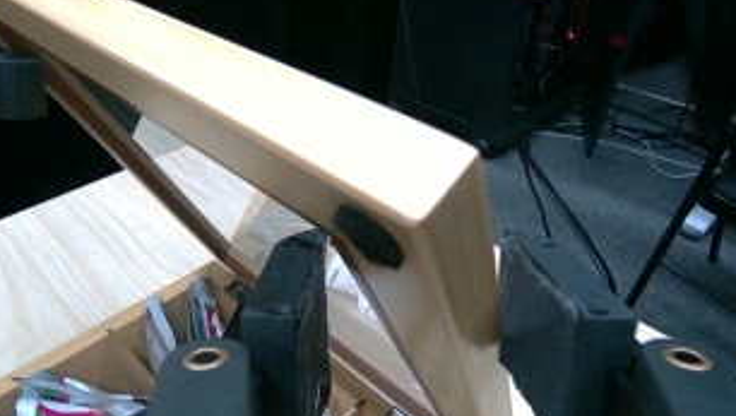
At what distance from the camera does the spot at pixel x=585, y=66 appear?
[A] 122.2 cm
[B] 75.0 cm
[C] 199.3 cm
[C]

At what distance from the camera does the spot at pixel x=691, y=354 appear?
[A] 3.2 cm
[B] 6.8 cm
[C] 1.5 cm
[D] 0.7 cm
[B]

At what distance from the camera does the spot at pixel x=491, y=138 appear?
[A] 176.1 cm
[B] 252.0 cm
[A]

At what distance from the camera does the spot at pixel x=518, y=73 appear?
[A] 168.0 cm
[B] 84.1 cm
[A]

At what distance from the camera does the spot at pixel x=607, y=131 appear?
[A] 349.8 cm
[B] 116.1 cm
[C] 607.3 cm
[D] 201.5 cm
[D]

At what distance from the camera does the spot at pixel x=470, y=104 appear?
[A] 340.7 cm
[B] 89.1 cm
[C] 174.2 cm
[C]

